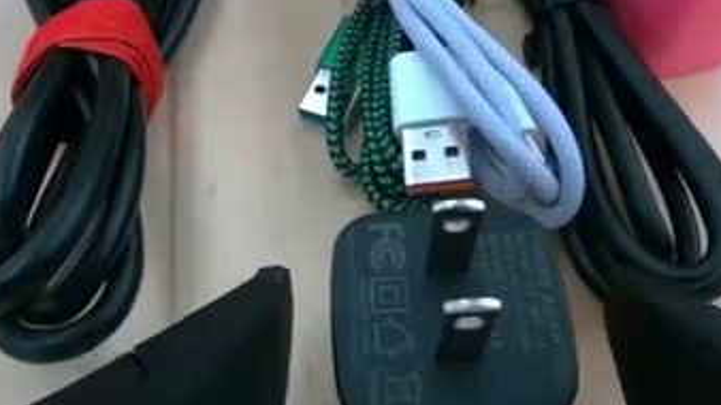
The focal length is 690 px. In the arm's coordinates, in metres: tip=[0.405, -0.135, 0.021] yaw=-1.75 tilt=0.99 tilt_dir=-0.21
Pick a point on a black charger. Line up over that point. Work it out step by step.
Black charger: pixel (451, 331)
Going straight down, the gripper lands at: (457, 302)
Gap right in the picture ≈ -0.004 m
Gap up in the picture ≈ -0.016 m
Picture right, in the arm's axes = (cos(yaw), sin(yaw)) = (cos(-1.75), sin(-1.75)) = (-0.178, -0.984)
Picture up, in the arm's axes = (-sin(yaw), cos(yaw)) = (0.984, -0.178)
Move = gap right · picture right + gap up · picture up = -0.004 · (-0.178, -0.984) + (-0.016) · (0.984, -0.178) = (-0.015, 0.007) m
Target = tip + move = (0.405, -0.135) + (-0.015, 0.007) = (0.390, -0.128) m
Length of the move = √((-0.015)² + 0.007²) = 0.017 m
Lined up before moving (within 0.02 m)? 0.017 < 0.02, so yes
